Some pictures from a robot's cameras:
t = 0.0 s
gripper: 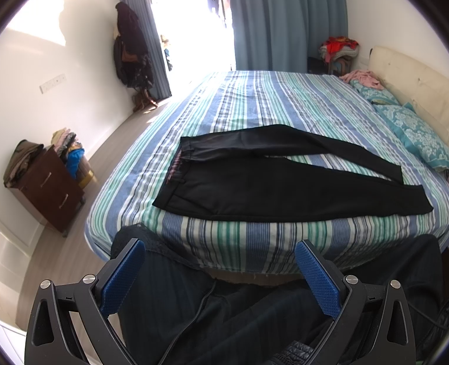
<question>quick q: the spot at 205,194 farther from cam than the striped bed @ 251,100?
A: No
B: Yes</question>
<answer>A</answer>
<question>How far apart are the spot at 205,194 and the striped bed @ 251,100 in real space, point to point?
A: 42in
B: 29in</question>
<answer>B</answer>
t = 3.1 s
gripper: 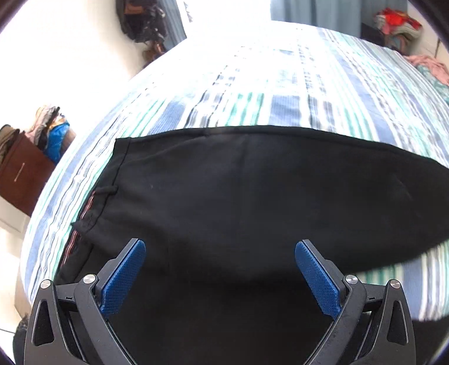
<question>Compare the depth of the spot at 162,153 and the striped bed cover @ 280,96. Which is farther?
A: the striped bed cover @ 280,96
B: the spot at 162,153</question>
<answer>A</answer>
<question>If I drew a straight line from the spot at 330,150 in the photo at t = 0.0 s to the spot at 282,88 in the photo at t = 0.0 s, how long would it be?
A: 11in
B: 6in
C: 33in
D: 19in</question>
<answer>C</answer>
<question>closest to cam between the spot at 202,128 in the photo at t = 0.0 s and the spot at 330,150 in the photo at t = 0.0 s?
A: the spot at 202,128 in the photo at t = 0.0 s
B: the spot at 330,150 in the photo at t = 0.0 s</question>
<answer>B</answer>
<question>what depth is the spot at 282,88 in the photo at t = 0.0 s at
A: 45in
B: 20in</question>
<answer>A</answer>
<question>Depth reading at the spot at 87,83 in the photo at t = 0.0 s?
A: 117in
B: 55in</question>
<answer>B</answer>
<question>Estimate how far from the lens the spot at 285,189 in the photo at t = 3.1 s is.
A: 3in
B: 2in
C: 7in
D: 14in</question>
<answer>C</answer>
